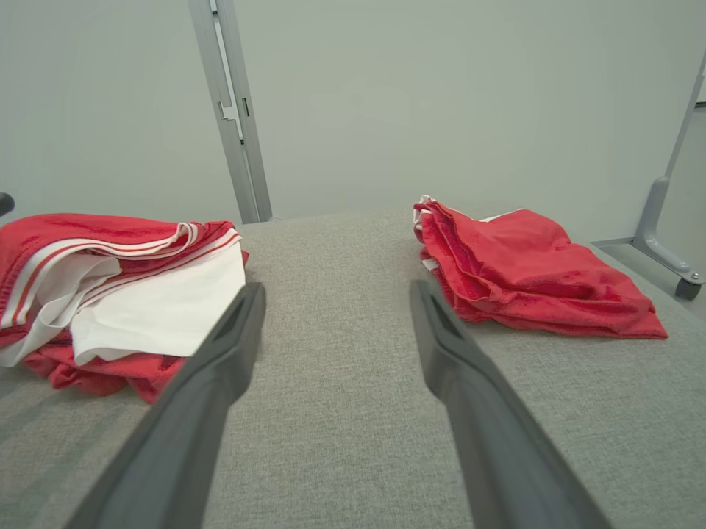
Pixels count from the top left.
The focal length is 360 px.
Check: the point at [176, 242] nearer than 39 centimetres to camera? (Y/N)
Y.
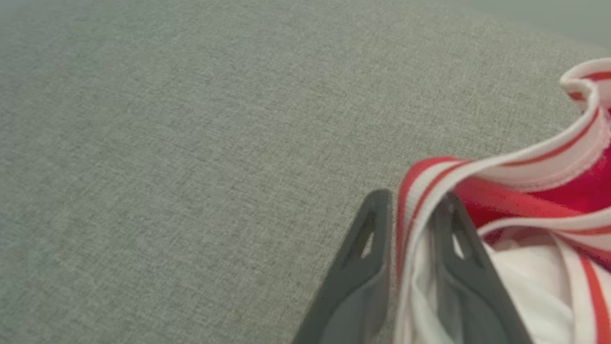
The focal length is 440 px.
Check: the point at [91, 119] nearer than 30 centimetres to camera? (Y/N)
Y.
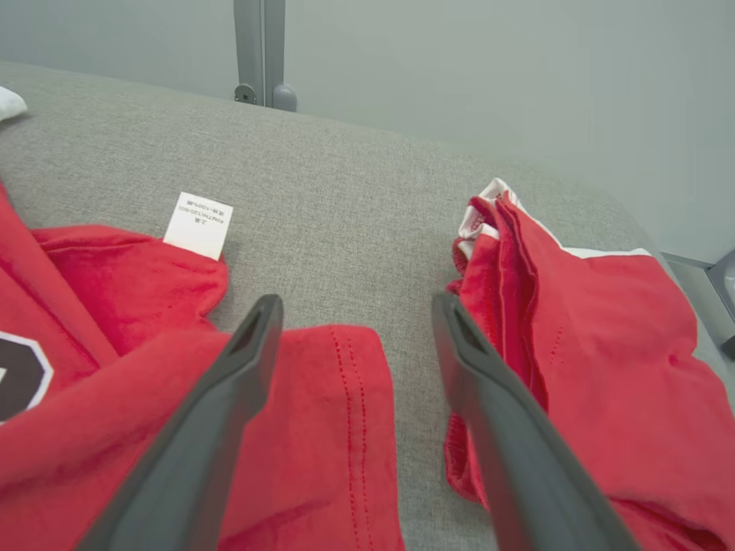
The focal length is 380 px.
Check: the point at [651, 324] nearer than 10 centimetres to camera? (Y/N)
N.
